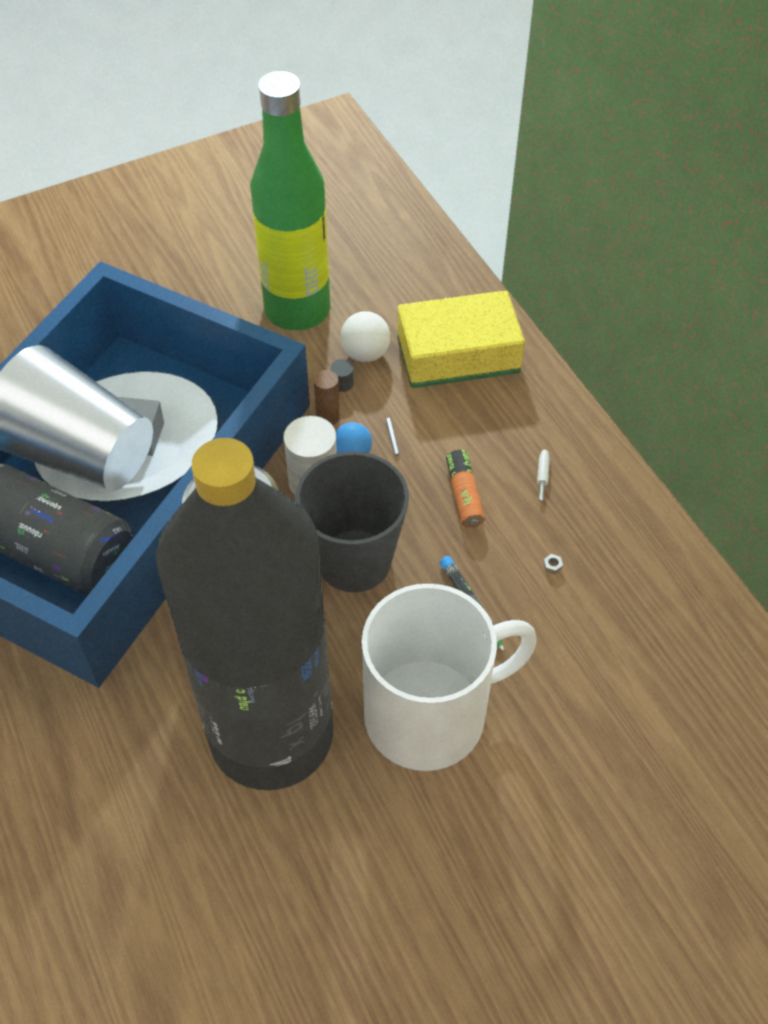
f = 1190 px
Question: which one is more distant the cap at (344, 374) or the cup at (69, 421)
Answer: The cap

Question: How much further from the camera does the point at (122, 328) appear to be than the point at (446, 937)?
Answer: 28.0 centimetres

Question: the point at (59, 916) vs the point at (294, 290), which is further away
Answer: The point at (294, 290)

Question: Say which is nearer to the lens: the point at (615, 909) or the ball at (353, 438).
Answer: The point at (615, 909)

